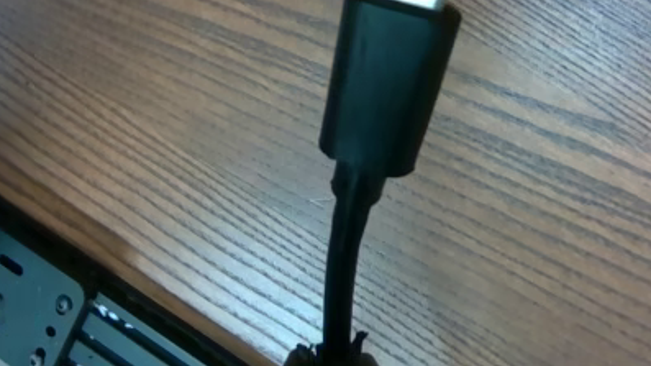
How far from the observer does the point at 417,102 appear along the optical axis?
0.082m

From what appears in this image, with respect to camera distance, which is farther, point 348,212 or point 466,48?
point 466,48

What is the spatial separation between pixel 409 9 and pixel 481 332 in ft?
0.708

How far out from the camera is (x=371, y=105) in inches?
3.26

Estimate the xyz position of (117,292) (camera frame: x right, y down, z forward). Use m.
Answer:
(-0.113, 0.060, 0.293)

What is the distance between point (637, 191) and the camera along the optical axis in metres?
0.230

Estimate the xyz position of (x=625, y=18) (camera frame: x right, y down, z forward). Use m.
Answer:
(0.127, -0.069, 0.219)

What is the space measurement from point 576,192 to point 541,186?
15 mm

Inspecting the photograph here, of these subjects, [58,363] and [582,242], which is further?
[58,363]

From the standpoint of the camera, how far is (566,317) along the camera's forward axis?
0.247 metres

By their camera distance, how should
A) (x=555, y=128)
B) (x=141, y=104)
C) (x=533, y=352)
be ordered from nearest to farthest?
(x=555, y=128) < (x=533, y=352) < (x=141, y=104)

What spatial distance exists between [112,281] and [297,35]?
170mm

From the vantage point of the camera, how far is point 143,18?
0.270 m

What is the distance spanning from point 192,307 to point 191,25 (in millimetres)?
149

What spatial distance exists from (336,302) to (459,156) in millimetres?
168

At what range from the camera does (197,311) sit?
0.964ft

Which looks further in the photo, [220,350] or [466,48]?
[220,350]

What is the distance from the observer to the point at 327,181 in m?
0.263

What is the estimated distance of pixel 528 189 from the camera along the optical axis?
0.241 m

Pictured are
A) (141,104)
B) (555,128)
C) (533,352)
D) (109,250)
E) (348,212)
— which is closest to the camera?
(348,212)

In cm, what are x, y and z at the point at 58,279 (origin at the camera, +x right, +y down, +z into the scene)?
(-13.8, 5.0, 27.9)

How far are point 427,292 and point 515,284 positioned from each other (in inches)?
1.66

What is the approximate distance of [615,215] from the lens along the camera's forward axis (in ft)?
0.767
